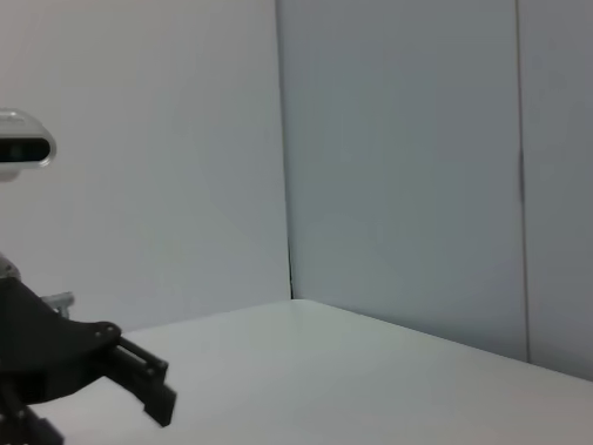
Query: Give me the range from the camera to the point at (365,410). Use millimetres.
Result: Somewhere near 591 mm.
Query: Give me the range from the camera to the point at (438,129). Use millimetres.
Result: Somewhere near 765 mm.
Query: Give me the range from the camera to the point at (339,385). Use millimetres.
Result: Somewhere near 652 mm.
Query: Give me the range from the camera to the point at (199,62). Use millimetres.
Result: Somewhere near 907 mm.
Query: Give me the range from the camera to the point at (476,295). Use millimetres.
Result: Somewhere near 756 mm.
